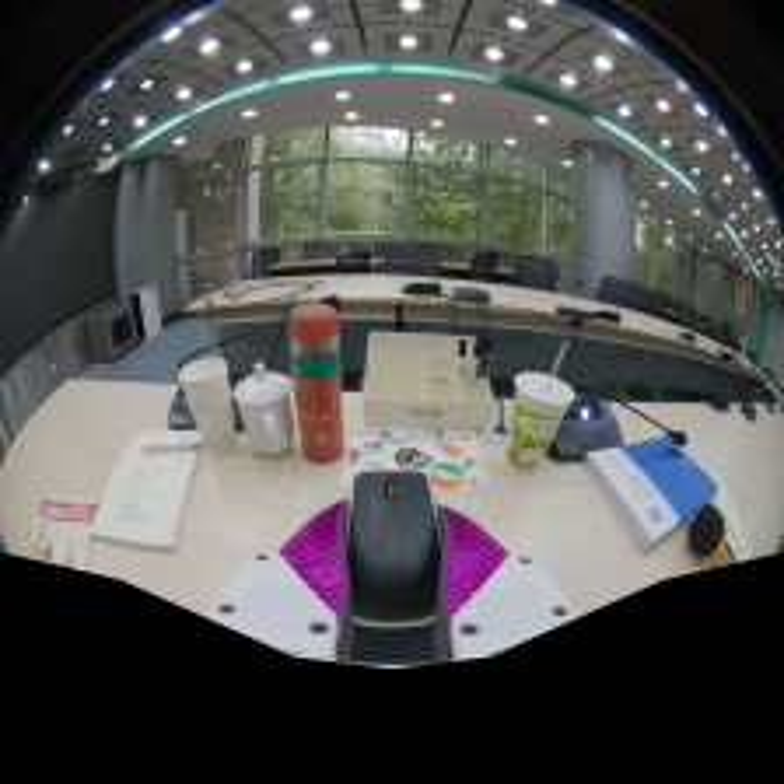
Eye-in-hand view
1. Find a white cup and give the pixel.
(208, 393)
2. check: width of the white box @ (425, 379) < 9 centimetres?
No
